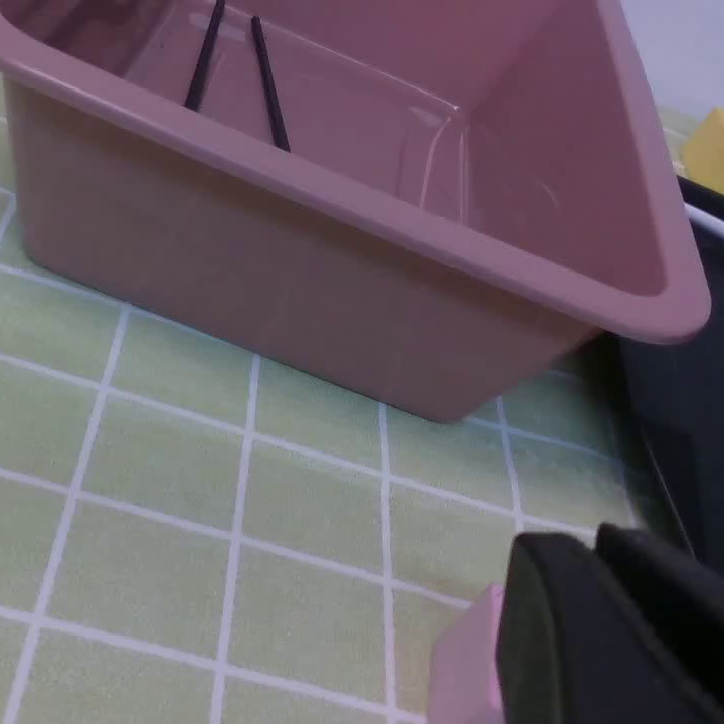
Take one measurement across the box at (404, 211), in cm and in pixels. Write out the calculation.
Physical span ≈ 20.6 cm
Edges: (17, 211), (681, 211)
Span in the image = 681 - 17 = 664 px
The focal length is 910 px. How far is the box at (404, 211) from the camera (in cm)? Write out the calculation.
Depth = focal length * physical span / span in the image = 910 * 20.6 / 664 = 28.2 cm
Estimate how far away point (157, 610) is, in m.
0.232
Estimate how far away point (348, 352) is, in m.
0.291
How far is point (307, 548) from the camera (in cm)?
26.1
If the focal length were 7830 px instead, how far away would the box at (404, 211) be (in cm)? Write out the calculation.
Depth = focal length * physical span / span in the image = 7830 * 20.6 / 664 = 242.9 cm
